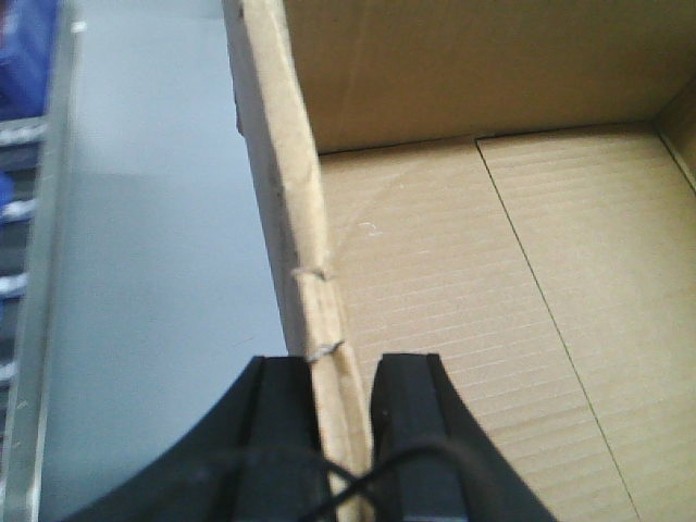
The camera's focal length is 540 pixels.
Estimate how far the spot at column 198, row 465 lies from the carton at column 489, row 306 in the physical scene. I need it in m. Answer: 0.27 m
Estimate how far the spot at column 398, row 465 lies from the spot at column 447, row 321 in the physical scene. I need it in m. Answer: 0.24 m
Estimate how far the spot at column 661, row 127 lies from the spot at column 248, row 479 in the physical scene. I need it in m. Answer: 0.42 m
Estimate how far the spot at column 456, row 98 lies from the spot at column 538, row 266 in the physical scene. I need it in m. Answer: 0.12 m
Checking: how far is the carton at column 489, row 306 from my camera right now? I need it in m. Answer: 0.32 m
